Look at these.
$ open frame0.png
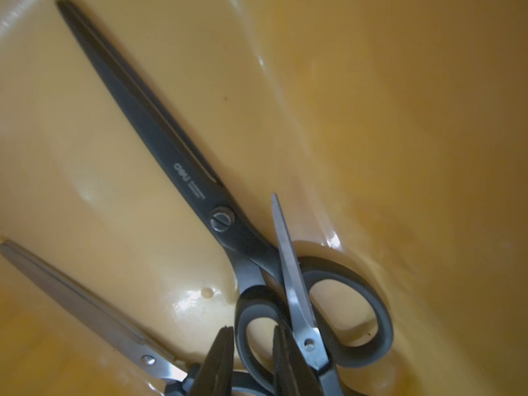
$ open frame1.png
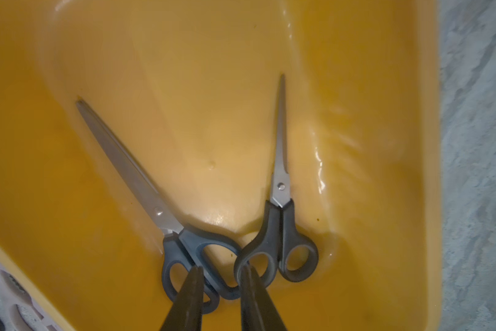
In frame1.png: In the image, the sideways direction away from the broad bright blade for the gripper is right.
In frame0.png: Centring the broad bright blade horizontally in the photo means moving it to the right.
